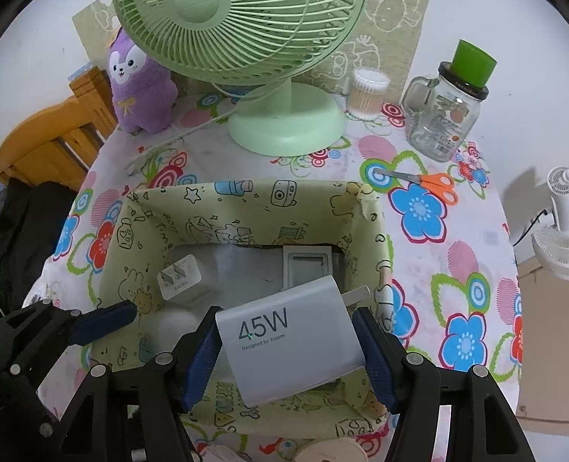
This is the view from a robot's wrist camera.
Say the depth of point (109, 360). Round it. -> Close to 12 cm.
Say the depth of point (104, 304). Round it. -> Close to 13 cm.
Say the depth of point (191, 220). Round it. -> Close to 18 cm.
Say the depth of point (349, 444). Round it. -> Close to 15 cm.
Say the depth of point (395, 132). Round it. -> Close to 32 cm.
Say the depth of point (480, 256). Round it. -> Close to 23 cm.
